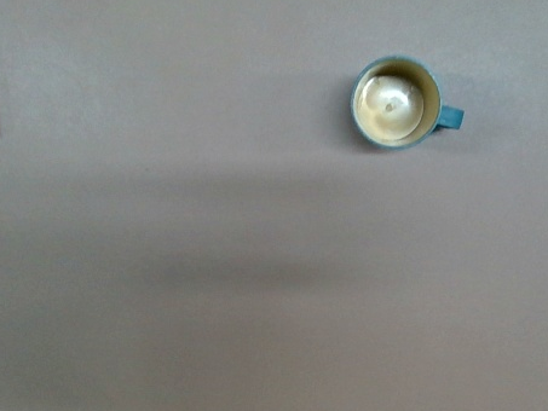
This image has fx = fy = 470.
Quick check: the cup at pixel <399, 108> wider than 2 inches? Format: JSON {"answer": true}
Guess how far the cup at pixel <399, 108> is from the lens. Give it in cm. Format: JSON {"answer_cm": 51.5}
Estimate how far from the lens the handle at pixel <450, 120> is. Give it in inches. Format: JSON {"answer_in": 19.5}
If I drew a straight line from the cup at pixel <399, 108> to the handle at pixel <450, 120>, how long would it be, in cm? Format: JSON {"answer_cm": 5.8}
